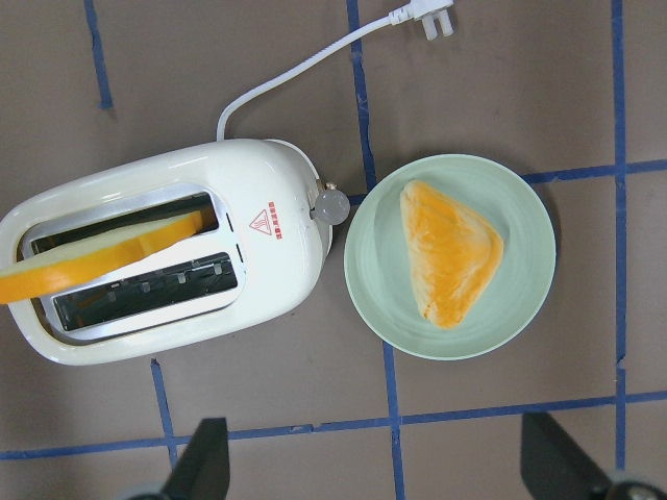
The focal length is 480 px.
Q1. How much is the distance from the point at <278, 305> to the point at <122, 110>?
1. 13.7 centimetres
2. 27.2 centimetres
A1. 2. 27.2 centimetres

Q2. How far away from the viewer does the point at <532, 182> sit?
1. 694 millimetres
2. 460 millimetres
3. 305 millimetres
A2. 2. 460 millimetres

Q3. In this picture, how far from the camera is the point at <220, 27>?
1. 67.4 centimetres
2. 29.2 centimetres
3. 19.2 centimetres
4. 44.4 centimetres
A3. 4. 44.4 centimetres

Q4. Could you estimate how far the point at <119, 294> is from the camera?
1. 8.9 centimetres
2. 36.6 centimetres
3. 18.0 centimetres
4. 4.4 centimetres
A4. 2. 36.6 centimetres

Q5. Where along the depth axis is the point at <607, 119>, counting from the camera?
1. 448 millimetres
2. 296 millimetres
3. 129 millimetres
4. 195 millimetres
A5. 1. 448 millimetres

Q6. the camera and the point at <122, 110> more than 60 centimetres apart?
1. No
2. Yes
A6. 1. No

